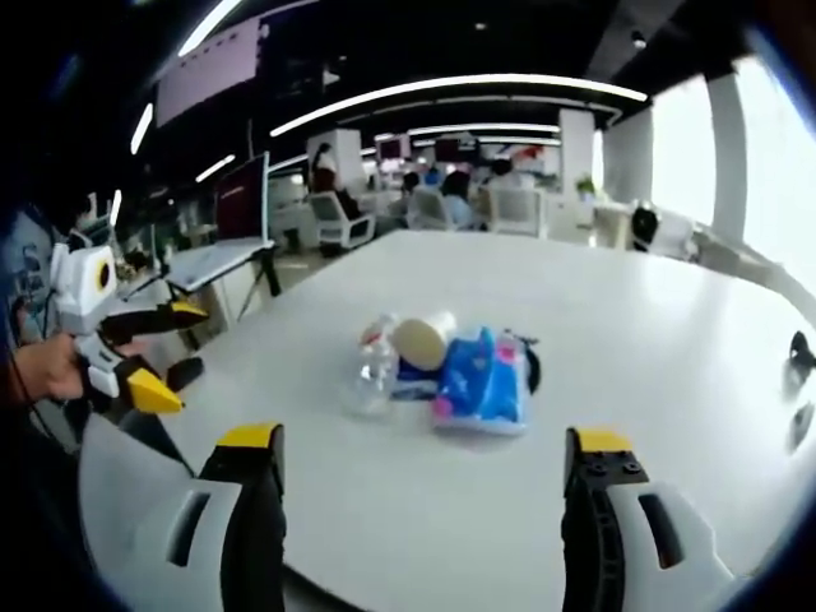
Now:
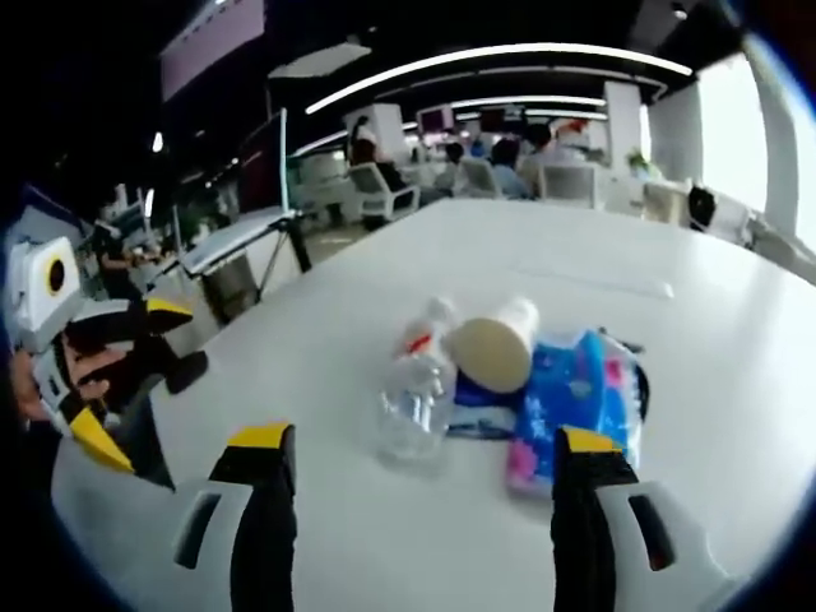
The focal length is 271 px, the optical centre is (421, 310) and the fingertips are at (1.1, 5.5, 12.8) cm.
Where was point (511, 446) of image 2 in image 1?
[434, 400]
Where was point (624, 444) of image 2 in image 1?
[514, 397]
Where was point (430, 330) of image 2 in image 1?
[380, 331]
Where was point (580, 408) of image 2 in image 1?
[481, 375]
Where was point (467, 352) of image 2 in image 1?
[404, 343]
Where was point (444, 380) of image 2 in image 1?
[389, 362]
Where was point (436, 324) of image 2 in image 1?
[385, 327]
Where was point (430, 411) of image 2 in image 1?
[381, 382]
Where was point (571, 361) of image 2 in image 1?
[475, 347]
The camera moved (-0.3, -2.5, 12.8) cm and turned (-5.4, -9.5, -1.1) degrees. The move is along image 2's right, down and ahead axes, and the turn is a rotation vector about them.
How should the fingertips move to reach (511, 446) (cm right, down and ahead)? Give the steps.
Match in image 1: (434, 400)
Lens distortion: too large to triangulate
Depth by eye: about 17.7 cm
Right of the camera: about 6.8 cm
Down from the camera: about 10.3 cm
From the fingertips = (right, down, depth) - fingertips = (6.8, 10.3, 17.7) - (1.1, 5.5, 12.8) = (5.7, 4.8, 4.9) cm
Would the fingertips close on that exact spot? no
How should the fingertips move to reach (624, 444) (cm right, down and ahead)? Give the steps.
Match in image 1: (514, 397)
Lens distortion: too large to triangulate
Depth by eye: about 14.2 cm
Right of the camera: about 15.3 cm
Down from the camera: about 10.1 cm
From the fingertips = (right, down, depth) - fingertips = (15.3, 10.1, 14.2) - (1.1, 5.5, 12.8) = (14.2, 4.6, 1.4) cm
Would the fingertips close on that exact spot? no
